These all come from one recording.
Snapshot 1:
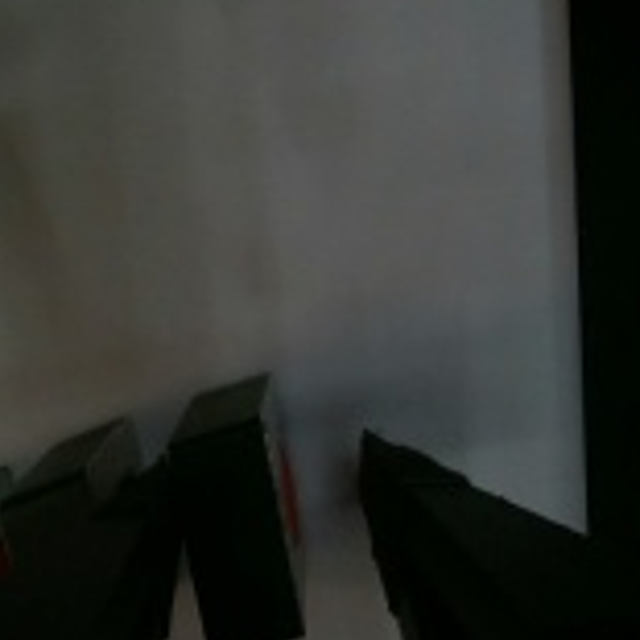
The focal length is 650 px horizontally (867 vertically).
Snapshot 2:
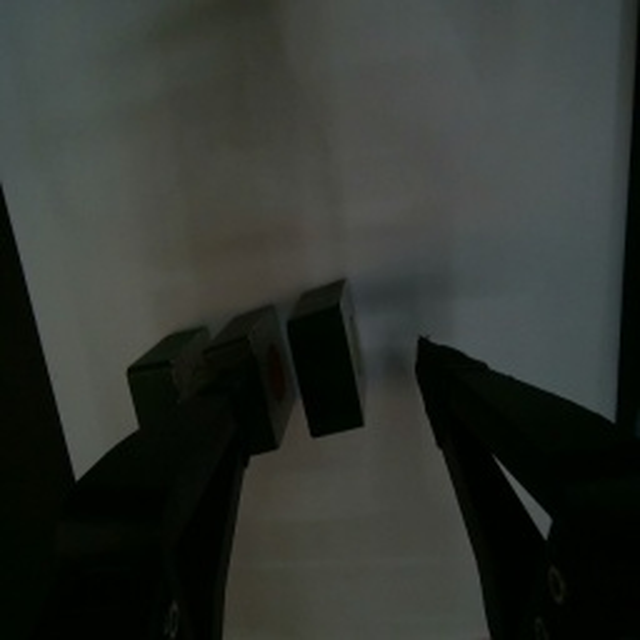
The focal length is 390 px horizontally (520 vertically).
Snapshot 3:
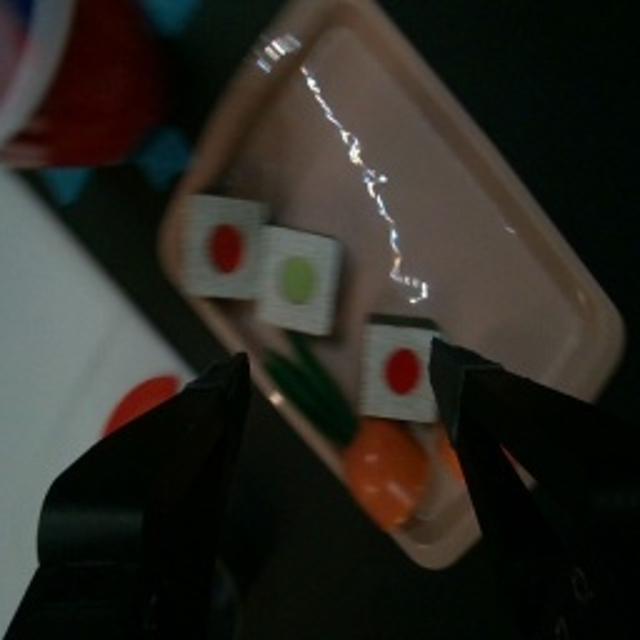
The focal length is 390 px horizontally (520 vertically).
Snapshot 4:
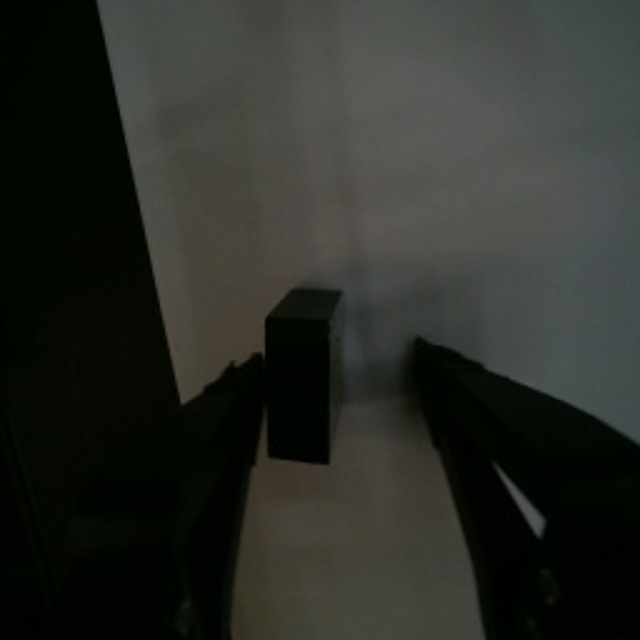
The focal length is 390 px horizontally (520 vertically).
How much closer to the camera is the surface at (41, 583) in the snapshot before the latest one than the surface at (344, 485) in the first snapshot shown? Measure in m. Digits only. 0.084
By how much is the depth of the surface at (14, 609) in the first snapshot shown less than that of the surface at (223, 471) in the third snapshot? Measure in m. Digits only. 0.040
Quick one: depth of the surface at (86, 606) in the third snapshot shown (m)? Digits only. 0.066
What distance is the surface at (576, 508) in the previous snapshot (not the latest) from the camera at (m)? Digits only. 0.074
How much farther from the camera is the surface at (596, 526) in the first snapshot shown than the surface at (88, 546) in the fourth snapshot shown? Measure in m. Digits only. 0.084
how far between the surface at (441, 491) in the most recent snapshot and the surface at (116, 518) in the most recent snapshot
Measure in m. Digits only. 0.123
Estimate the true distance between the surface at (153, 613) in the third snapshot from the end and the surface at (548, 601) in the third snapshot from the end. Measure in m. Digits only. 0.076
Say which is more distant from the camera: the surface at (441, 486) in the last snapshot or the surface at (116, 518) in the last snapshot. surface at (441, 486) in the last snapshot
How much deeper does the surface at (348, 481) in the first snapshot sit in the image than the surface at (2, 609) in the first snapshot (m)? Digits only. 0.076
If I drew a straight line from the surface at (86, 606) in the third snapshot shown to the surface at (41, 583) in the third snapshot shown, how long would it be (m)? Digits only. 0.010
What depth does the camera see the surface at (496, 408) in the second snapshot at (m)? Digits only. 0.094
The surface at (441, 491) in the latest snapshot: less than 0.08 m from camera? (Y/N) N
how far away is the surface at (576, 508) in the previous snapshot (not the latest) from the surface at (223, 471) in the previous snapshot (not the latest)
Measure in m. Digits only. 0.090
